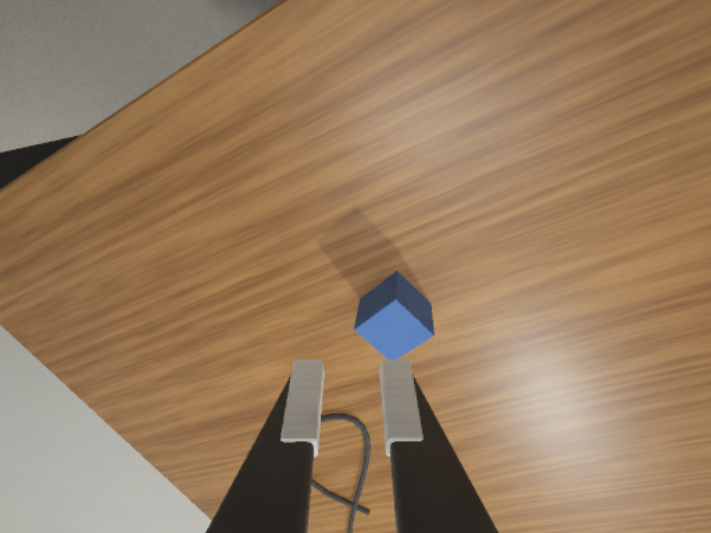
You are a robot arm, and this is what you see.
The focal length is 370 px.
<question>How far off is the block near 395,317 from whoever took this picture?</question>
<answer>about 22.4 centimetres</answer>
<question>Compared with the spot at pixel 589,292, is the spot at pixel 651,90 closer to the camera? Return a boolean.</question>
<answer>true</answer>
<question>If I'm looking through this camera, how far away is the spot at pixel 533,71?</question>
<answer>about 18.5 centimetres</answer>
<question>If I drew a straight line from the spot at pixel 651,90 to the block near 395,317, how long would it be?</question>
<answer>about 17.5 centimetres</answer>
<question>Quick check: how far is the spot at pixel 53,290 from the spot at pixel 604,467?</question>
<answer>about 48.1 centimetres</answer>
<question>Is the separation between the spot at pixel 53,290 and the camera under 50 centimetres? Return a boolean.</question>
<answer>true</answer>
<question>Does the spot at pixel 604,467 lie beyond 46 centimetres of the camera? Return a boolean.</question>
<answer>false</answer>
<question>How far away does the spot at pixel 538,115 sit from the point where this was shot?</question>
<answer>about 19.4 centimetres</answer>
